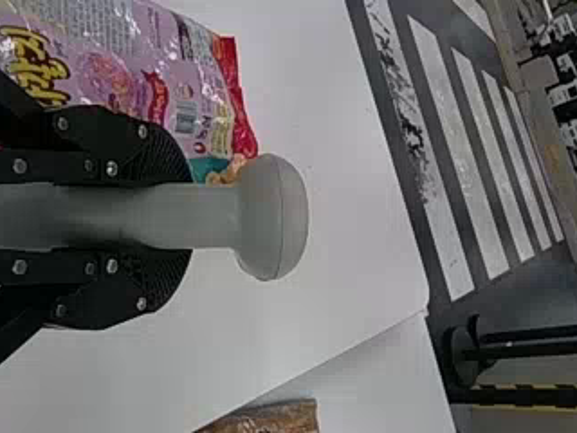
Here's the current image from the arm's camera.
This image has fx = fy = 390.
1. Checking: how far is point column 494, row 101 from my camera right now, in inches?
178.2 in
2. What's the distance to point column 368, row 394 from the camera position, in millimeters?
499 mm
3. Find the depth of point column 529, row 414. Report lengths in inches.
75.3 in
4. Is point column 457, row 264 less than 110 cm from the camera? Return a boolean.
False
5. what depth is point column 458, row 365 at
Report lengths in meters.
2.080 m
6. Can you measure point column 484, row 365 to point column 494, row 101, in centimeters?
345.8 cm
